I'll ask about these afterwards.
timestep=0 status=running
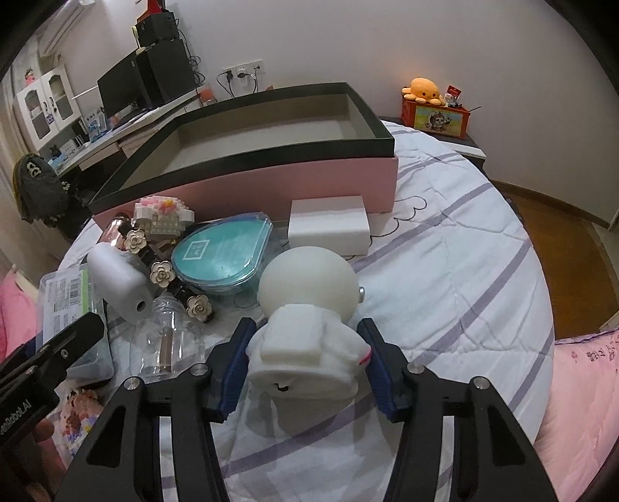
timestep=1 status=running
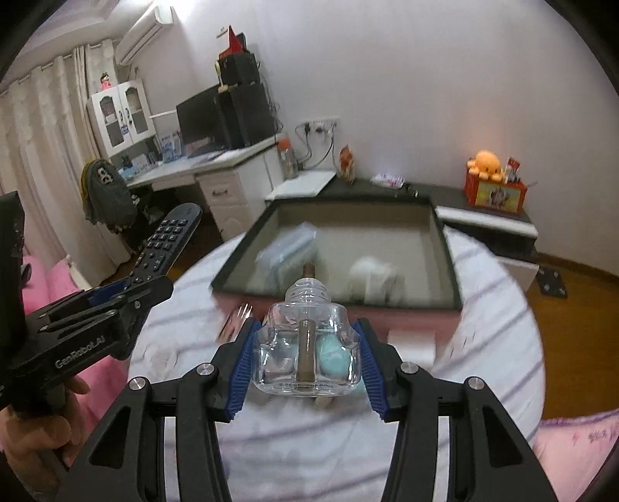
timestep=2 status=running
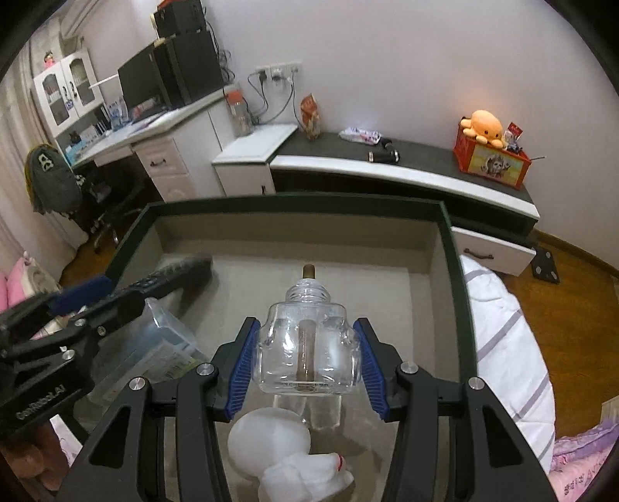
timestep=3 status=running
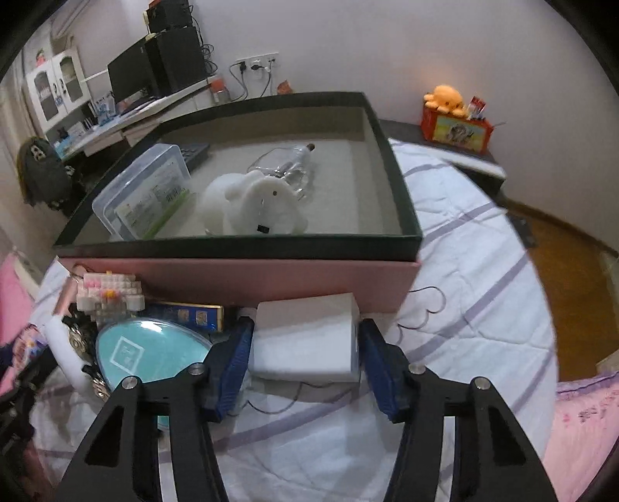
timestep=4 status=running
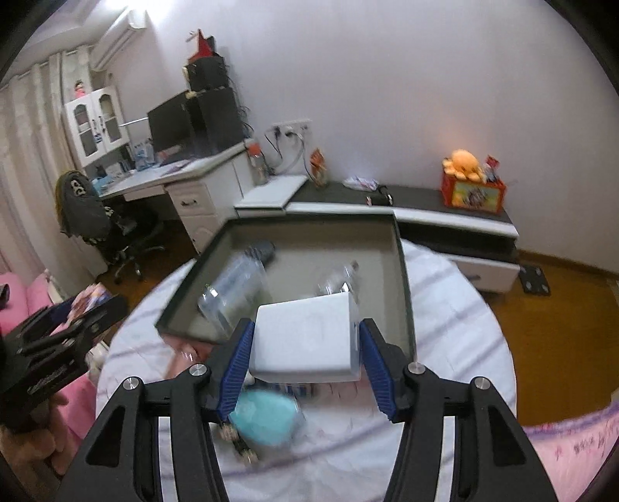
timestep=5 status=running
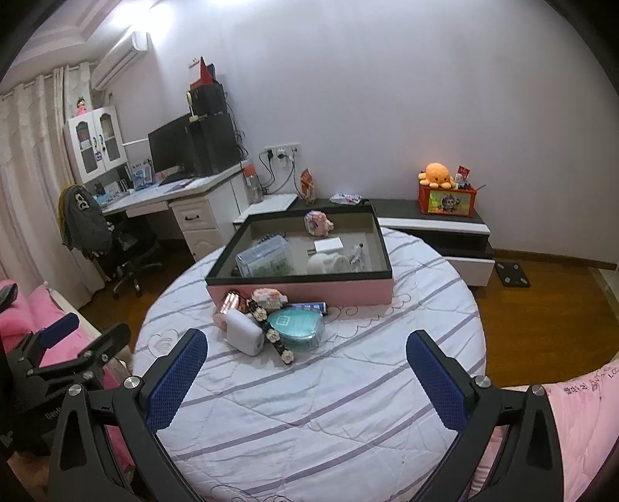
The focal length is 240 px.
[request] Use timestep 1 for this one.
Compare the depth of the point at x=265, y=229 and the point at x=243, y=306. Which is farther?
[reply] the point at x=265, y=229
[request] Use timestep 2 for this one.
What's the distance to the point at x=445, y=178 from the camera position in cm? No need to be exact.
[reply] ~76 centimeters
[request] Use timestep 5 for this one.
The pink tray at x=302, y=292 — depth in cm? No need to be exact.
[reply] ~34 centimeters
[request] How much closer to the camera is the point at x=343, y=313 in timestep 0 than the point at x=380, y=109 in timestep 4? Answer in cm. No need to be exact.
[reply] 90 centimeters
